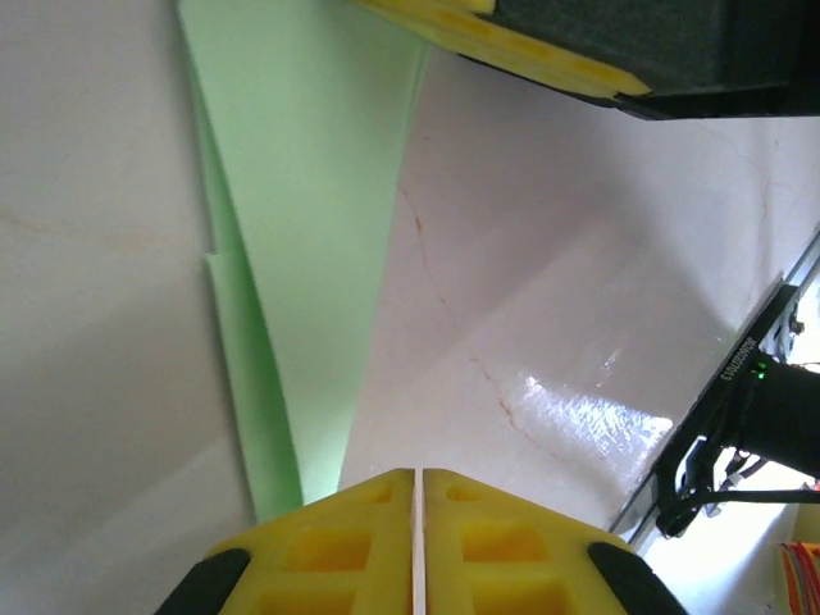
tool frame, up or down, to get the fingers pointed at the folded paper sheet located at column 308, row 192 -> Go up.
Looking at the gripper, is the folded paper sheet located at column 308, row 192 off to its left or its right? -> Pretty sure it's left.
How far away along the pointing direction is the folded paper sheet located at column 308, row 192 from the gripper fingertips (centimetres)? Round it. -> Roughly 4 centimetres.
